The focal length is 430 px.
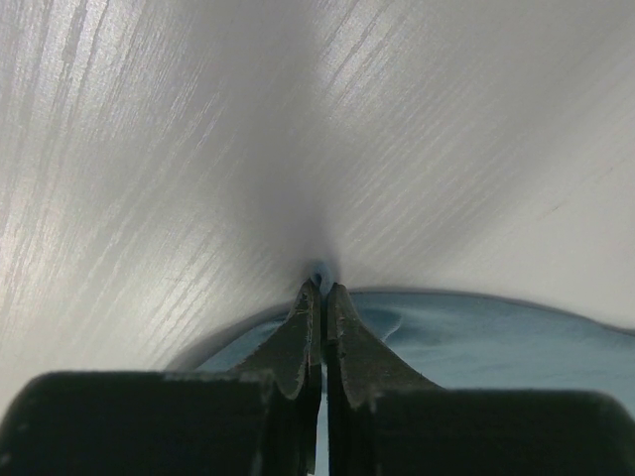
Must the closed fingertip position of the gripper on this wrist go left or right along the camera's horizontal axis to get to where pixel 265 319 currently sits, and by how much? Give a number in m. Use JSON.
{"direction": "left", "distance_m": 0.022}

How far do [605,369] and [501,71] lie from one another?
0.702 feet

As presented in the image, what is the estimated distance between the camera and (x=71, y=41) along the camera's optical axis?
8.4 cm

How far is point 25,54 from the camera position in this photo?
8.4cm

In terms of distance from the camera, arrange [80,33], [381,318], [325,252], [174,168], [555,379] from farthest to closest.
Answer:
[555,379], [381,318], [325,252], [174,168], [80,33]

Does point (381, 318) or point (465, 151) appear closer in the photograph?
point (465, 151)

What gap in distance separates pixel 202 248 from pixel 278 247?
23 mm

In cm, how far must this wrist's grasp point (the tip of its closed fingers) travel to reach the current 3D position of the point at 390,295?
2.7

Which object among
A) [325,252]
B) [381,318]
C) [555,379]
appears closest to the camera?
[325,252]

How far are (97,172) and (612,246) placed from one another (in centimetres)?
17.8

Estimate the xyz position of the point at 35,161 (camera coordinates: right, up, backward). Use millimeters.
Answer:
(-66, 18, -100)

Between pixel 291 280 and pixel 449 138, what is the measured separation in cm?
6.8

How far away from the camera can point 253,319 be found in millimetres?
159

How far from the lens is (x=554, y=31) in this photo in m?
0.097

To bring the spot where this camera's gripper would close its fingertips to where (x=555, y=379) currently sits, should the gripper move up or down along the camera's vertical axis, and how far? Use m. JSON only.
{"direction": "down", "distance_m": 0.060}

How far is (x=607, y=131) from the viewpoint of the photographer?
0.120 meters

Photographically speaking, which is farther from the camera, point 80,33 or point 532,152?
point 532,152

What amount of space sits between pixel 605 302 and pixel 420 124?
14.8cm

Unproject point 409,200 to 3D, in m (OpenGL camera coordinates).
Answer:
(0.027, 0.011, -0.128)

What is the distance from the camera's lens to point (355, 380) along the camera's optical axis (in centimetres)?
7.0

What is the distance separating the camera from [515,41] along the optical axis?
97 mm

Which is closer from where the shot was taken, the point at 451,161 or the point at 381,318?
the point at 451,161

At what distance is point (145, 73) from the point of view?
3.56 inches

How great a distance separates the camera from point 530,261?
16.0cm

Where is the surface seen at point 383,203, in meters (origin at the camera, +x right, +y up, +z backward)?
(0.020, 0.010, -0.127)

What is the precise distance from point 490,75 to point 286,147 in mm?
53

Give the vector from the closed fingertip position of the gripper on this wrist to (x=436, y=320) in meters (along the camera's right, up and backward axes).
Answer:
(0.045, -0.014, -0.021)
